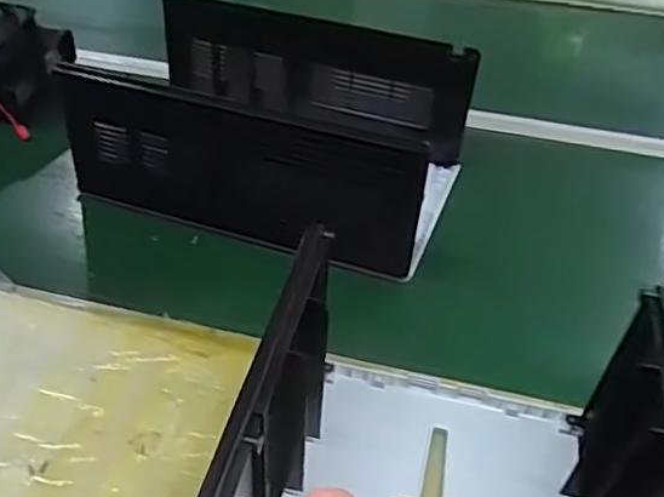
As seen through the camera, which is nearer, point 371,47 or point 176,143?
point 176,143

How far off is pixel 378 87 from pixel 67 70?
0.991 ft

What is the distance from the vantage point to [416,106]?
29.74 inches

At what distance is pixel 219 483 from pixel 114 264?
0.37 m

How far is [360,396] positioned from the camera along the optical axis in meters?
0.52

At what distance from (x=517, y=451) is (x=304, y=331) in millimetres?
206

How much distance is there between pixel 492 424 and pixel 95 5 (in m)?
1.78

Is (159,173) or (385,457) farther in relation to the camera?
(159,173)

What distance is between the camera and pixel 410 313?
71.5 cm

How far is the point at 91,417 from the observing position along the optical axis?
1.607 feet

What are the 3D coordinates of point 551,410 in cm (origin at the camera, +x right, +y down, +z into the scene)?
(15.2, 11.2, 51.3)

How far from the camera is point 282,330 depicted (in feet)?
1.25

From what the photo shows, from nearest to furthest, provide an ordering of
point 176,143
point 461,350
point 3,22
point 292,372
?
point 292,372 → point 176,143 → point 461,350 → point 3,22

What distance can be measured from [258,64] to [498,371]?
401 mm

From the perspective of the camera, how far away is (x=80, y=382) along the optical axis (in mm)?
512

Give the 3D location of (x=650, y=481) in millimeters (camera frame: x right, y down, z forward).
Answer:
(152, 112, 356)

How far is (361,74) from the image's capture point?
2.491 feet

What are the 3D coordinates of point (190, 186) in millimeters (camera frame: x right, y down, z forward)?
(-132, -58, 684)

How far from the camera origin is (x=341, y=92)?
0.77 m

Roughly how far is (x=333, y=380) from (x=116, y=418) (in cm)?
15.3

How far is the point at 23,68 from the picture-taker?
0.80 metres

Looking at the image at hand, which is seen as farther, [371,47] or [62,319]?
[371,47]

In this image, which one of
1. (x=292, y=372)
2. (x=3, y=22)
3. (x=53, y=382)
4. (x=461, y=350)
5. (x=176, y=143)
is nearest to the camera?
(x=292, y=372)
